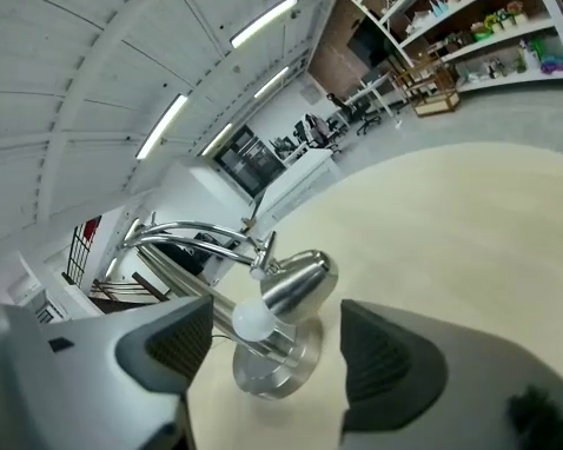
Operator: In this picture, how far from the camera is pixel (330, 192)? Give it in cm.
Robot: 55.3 centimeters.
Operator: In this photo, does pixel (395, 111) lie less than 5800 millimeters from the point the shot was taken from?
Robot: Yes.
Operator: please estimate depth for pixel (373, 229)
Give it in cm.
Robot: 28.7 centimeters.
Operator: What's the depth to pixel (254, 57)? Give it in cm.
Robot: 284.2 centimeters.
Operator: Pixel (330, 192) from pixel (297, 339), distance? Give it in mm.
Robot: 454 millimeters.
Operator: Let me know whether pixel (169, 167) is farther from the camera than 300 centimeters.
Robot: Yes.
